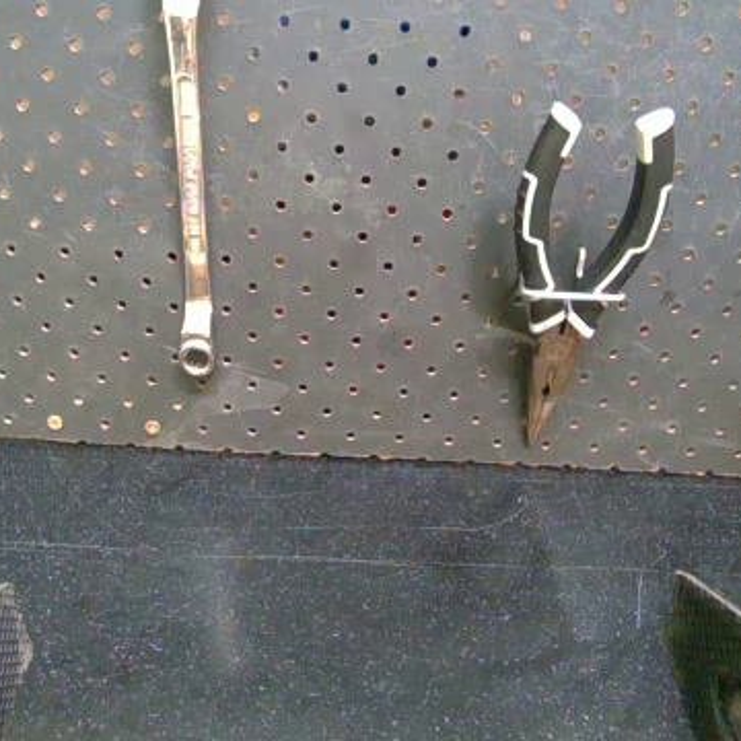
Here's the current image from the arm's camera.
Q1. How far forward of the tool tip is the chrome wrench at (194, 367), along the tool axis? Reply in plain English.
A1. The fingertips would draw level with the chrome wrench at (194, 367) after a forward move of 226 millimetres.

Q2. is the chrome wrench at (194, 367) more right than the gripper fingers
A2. No

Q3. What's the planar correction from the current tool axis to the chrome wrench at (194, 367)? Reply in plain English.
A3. To center the chrome wrench at (194, 367) on the tool axis, the gripper moves 83 millimetres to the left and 74 millimetres down.

